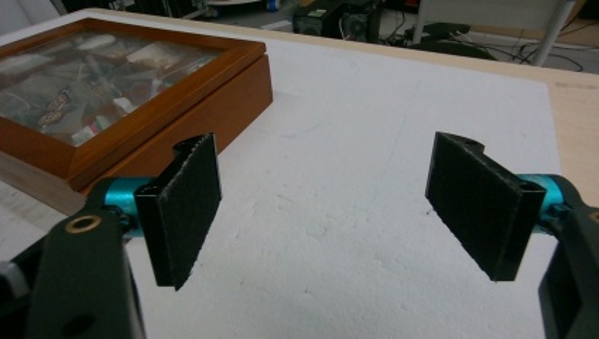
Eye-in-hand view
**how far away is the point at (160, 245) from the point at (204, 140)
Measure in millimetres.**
37 millimetres

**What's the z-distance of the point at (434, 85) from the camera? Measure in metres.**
0.332 metres

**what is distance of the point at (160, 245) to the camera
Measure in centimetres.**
7.5 centimetres

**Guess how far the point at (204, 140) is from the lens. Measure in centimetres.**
9.9 centimetres

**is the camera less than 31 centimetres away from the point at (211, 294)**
yes

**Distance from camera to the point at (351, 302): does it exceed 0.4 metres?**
no

